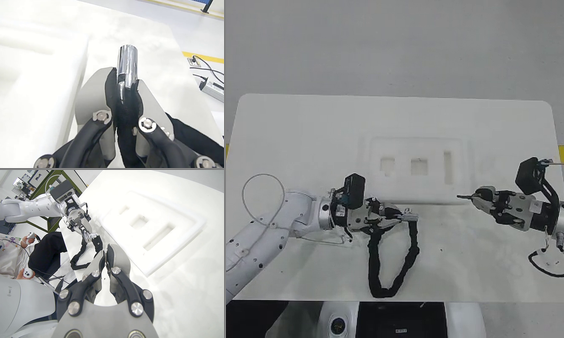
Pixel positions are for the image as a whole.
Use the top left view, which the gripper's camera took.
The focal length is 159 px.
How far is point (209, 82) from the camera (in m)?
1.290
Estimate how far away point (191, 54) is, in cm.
168.9
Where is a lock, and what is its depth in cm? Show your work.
Pixel: (128, 61)
Endpoints: (117, 66), (137, 66)
Apparent size = 137 - 117 = 20 px
Physical size: about 1.7 cm
Depth = focal length * physical size / apparent size = 159 * 1.7 / 20 = 13.5 cm
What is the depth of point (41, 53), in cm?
25.5
